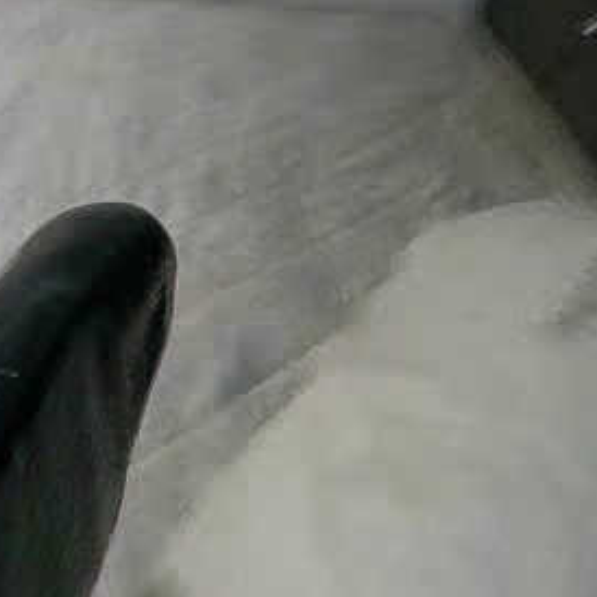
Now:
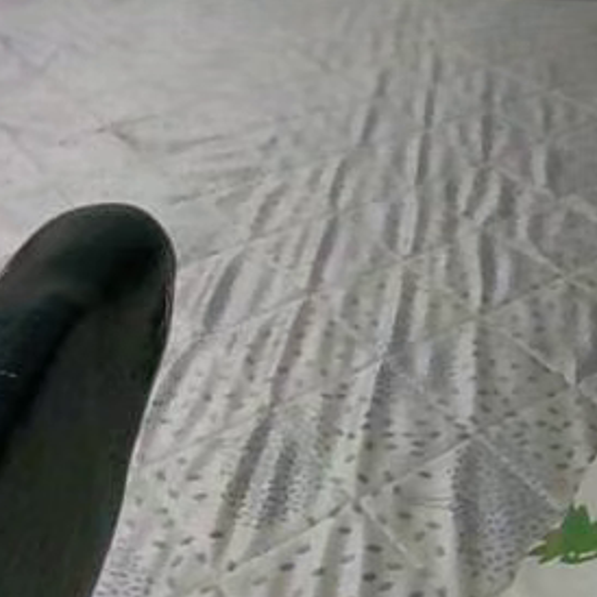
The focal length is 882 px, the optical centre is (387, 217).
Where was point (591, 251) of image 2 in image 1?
[234, 273]
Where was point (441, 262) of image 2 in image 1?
hidden
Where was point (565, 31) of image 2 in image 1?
[223, 39]
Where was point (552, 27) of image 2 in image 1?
[210, 34]
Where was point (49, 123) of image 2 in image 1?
out of view
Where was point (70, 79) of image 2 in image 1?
out of view
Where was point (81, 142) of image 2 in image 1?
out of view
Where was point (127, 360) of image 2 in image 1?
on the gripper
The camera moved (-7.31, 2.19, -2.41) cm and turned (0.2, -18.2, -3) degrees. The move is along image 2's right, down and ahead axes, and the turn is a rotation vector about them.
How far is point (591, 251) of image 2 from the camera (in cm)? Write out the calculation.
In image 1: (234, 273)
Lens distortion: small
Corrected for the turn = (234, 273) rotated by (-0.2, 18.2, 3) degrees = (514, 275)
Shift in x = 514 - 591 = -77 px
Pixels from centre = 514 - 387 = 127 px
Depth = (focal length * move right - pixels from centre * move ahead) / shift = (882 * (-7.31) - 127 * (-2.41)) / (-77) = (-6447.42 - (-306.07)) / (-77) = -6141.35 / (-77) = 79.8 cm
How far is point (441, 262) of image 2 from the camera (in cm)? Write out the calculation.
In image 1: hidden, so can't triangulate
Estimated depth ~ 76.1 cm
